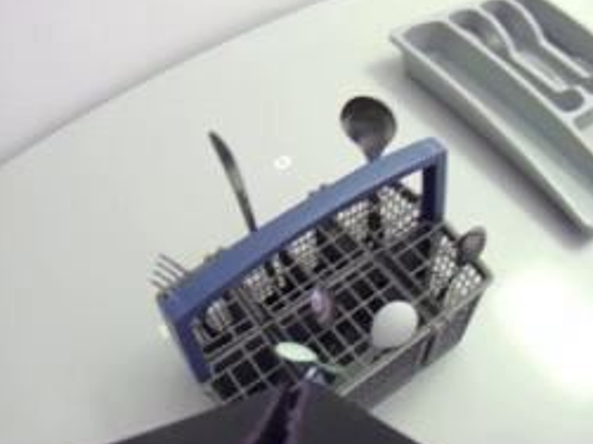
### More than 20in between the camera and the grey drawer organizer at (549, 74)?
yes

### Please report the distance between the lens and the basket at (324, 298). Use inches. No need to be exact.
approximately 14in

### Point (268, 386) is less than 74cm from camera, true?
yes

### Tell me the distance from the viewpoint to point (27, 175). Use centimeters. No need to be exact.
approximately 66cm

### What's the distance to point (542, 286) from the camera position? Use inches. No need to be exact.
approximately 20in

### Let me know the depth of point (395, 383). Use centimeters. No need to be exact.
approximately 43cm

